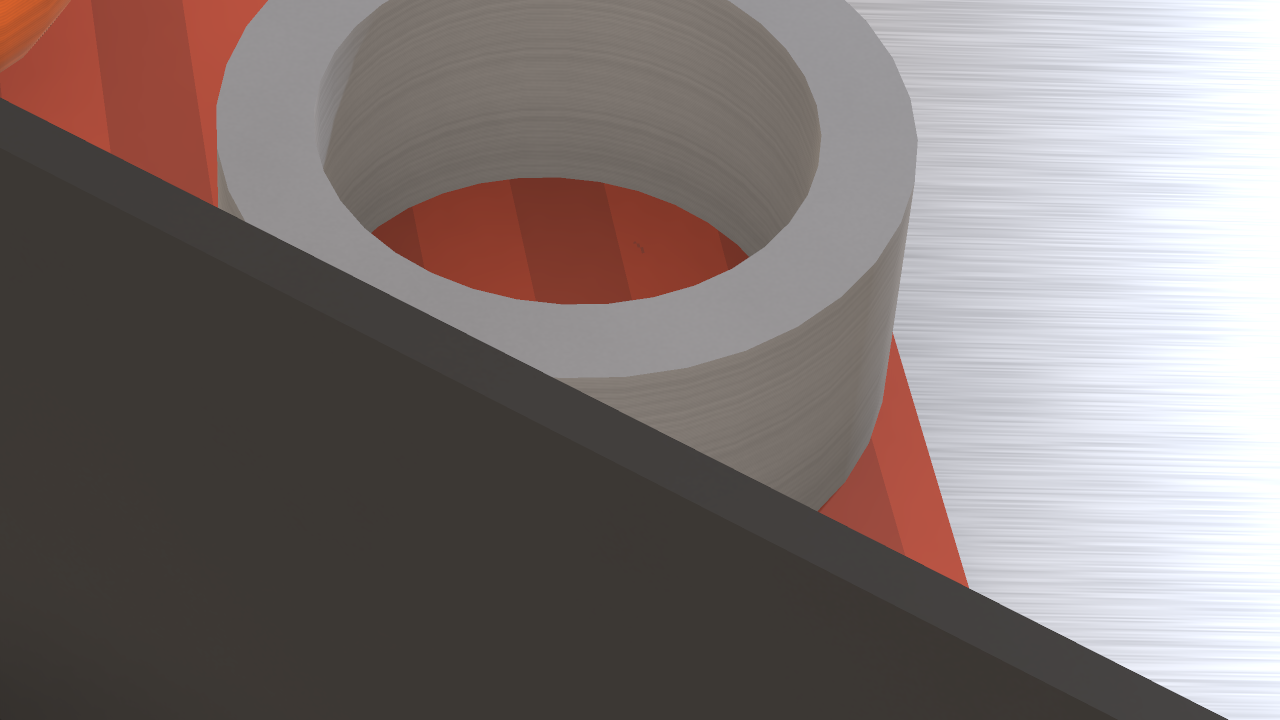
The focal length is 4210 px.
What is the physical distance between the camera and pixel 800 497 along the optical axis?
636 mm

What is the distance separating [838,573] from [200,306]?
0.294ft

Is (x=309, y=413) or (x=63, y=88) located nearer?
(x=309, y=413)

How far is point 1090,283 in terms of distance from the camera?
684mm

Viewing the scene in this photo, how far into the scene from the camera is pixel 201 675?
56.5cm

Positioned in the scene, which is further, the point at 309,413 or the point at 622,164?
the point at 622,164

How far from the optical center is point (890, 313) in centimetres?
63.8

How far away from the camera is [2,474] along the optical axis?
0.562m

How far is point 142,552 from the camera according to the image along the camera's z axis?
1.819 ft

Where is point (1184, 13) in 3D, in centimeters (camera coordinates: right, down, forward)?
(9.5, -6.0, 73.1)

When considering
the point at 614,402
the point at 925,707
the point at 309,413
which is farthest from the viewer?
the point at 614,402

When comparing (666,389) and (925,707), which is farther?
(666,389)

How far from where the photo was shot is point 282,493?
52.8cm

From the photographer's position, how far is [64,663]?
1.914 feet

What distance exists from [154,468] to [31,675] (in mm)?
63

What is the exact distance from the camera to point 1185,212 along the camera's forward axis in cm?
69.7

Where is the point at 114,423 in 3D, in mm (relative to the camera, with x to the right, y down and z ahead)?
(-67, 8, 539)

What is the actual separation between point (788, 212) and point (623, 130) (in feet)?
0.117

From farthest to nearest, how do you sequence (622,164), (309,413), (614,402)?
(622,164) > (614,402) > (309,413)

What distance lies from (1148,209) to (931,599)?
234 millimetres

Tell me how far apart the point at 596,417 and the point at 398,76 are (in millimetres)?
180

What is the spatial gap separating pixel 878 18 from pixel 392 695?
8.75 inches

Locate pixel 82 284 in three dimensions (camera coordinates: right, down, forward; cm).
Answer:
(-6.9, -0.9, 52.4)
